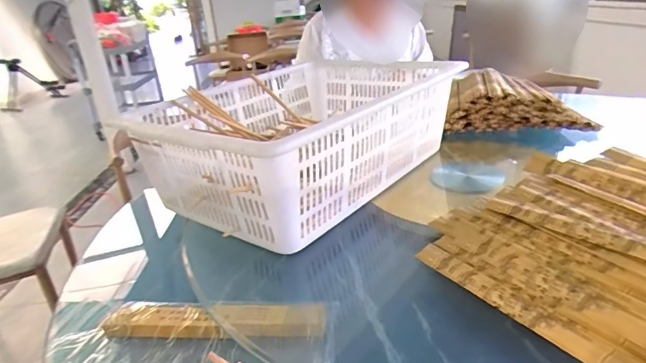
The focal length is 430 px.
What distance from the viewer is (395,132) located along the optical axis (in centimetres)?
63.5

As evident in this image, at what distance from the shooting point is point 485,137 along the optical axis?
850mm

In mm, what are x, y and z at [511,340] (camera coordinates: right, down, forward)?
(191, 161, 430)

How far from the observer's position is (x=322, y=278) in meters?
0.586

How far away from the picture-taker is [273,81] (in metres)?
0.814

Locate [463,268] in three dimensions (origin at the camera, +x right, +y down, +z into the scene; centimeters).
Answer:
(15.7, 9.7, 47.5)

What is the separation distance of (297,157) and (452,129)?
1.579 ft

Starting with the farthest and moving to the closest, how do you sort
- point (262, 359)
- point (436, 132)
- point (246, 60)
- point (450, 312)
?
point (246, 60) > point (436, 132) > point (450, 312) > point (262, 359)

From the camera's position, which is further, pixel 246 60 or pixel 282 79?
pixel 246 60

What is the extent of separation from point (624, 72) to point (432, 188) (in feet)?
6.144

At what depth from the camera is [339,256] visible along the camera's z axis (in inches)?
24.05

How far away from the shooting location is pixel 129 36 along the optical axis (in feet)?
6.659

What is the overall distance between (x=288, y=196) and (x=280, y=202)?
0.011 m

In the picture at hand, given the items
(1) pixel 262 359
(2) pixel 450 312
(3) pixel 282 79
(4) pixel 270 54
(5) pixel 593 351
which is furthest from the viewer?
(4) pixel 270 54

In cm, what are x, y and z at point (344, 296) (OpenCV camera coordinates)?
(3.2, 16.8, 61.9)

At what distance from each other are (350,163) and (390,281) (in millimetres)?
239

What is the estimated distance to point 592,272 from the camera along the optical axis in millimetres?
411

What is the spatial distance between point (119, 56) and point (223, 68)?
1.952 ft

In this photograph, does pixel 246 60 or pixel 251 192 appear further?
pixel 246 60

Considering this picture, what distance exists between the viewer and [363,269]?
0.652m

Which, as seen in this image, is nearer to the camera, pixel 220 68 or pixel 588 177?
pixel 588 177

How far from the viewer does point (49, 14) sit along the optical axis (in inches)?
62.30

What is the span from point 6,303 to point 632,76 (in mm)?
2882
